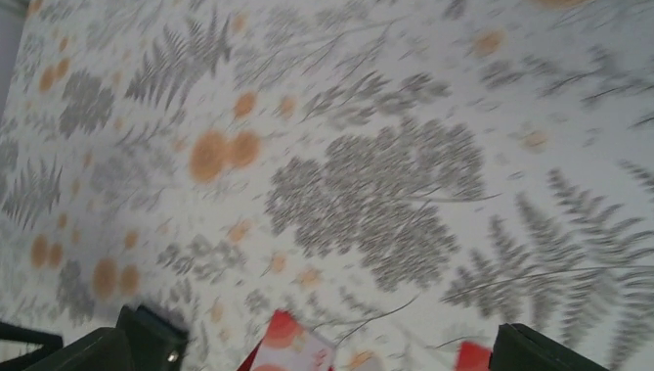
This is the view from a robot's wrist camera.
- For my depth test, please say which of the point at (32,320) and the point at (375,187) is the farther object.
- the point at (32,320)
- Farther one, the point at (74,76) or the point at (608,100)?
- the point at (74,76)
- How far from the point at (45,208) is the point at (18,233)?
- 7.1 cm
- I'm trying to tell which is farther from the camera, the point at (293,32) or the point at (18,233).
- the point at (18,233)
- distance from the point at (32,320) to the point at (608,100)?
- 57.2 cm
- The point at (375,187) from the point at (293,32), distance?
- 14.9 cm
